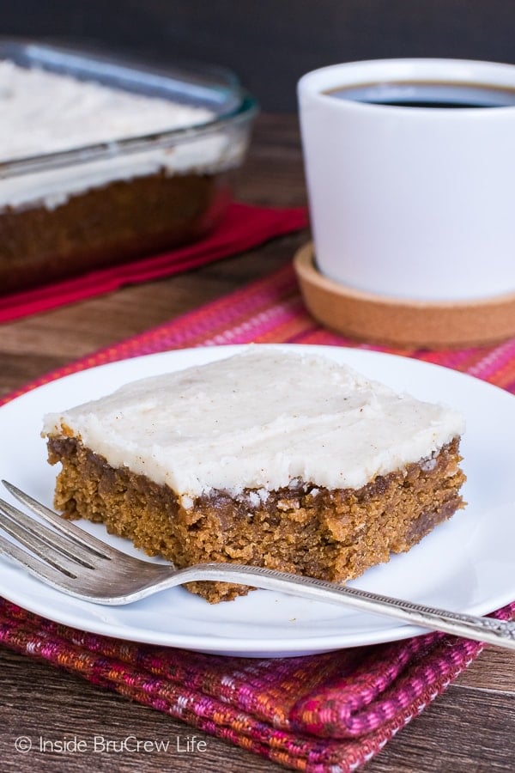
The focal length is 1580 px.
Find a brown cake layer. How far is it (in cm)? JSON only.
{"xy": [268, 523], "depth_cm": 39.2}
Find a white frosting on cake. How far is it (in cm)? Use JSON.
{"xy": [260, 425], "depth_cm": 40.0}
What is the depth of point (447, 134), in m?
0.51
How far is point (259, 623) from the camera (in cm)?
37.1
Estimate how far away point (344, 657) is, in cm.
37.1
